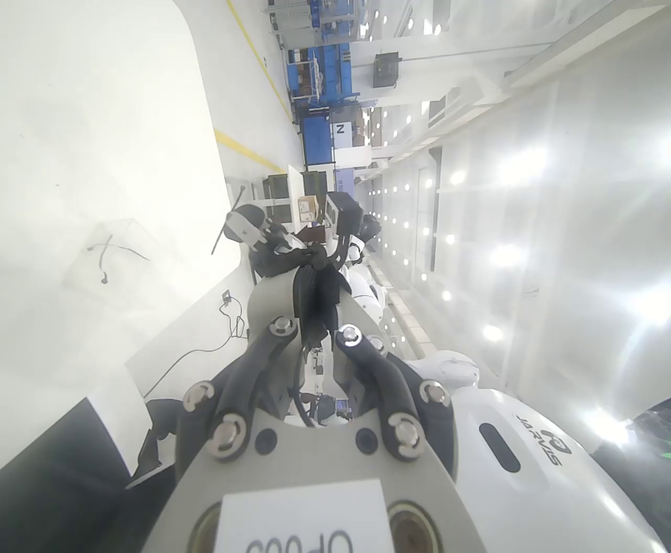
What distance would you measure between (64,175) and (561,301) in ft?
16.760

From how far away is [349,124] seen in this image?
5570 mm

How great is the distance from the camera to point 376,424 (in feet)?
0.212

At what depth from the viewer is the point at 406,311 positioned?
21.098 feet

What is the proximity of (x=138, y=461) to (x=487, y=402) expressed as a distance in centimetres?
91.5

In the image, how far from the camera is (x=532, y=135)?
149.87 inches

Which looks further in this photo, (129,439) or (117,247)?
(129,439)

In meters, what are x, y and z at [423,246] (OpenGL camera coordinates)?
(2.803, 0.791, -6.467)

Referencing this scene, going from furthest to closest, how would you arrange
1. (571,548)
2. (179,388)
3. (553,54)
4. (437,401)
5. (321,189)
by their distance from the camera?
(553,54) → (321,189) → (179,388) → (571,548) → (437,401)

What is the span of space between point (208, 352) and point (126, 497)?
3.910 feet

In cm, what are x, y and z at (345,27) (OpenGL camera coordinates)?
(39.9, 427.9, -403.9)

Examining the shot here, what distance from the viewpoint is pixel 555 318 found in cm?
360.8

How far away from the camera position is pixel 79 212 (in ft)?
0.915

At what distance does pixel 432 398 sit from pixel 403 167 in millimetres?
7325

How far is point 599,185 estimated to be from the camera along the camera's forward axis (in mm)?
3076

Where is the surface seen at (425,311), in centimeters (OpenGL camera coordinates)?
(272.5, -97.5, -616.1)

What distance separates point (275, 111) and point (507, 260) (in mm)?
4834

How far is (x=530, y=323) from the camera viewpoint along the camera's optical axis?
396.7cm

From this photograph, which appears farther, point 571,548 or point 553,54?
point 553,54

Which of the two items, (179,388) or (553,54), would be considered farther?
(553,54)

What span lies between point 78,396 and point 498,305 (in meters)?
5.604

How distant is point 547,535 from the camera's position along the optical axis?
0.851ft

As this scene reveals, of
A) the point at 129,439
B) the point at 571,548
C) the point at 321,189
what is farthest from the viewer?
the point at 321,189
